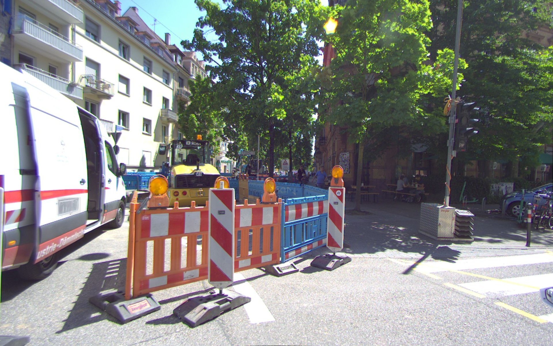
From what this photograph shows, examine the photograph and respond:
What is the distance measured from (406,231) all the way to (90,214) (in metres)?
6.98

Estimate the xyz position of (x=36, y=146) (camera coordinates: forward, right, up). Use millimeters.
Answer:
(3029, -2583, 296)

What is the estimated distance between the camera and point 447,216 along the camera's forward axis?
6886 millimetres

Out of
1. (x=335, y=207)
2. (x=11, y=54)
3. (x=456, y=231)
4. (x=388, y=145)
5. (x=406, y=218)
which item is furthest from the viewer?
(x=388, y=145)

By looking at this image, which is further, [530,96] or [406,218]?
[530,96]

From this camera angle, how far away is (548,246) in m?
6.68

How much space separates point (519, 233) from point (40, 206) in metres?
10.0

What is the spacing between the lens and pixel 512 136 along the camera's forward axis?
11.9 metres

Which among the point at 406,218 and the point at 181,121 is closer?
the point at 406,218

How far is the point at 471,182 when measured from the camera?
14.4 meters

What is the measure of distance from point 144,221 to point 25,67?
551 cm

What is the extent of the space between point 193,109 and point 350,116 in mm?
30271

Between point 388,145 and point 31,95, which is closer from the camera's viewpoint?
point 31,95

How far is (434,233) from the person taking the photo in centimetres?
719

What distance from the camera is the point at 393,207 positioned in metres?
11.7

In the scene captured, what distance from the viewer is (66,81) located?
380cm

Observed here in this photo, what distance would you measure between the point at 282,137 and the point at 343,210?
58.8 feet

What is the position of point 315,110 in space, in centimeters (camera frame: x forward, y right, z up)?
(1036, 135, 227)

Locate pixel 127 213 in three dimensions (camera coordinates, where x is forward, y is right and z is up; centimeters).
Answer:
(694, -371, -90)

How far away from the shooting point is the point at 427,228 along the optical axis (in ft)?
25.4

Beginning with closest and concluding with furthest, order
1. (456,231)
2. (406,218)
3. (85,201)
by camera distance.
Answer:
(85,201), (456,231), (406,218)

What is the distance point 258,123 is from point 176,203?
14.7m

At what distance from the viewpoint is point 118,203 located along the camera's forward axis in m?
6.14
